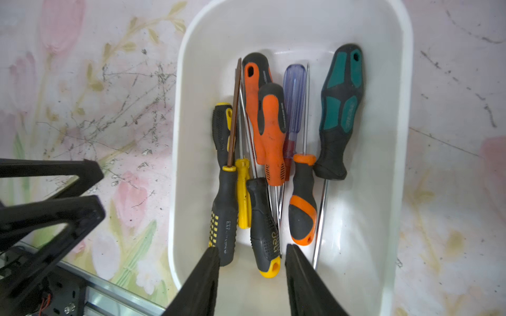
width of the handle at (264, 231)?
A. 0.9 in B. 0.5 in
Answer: A. 0.9 in
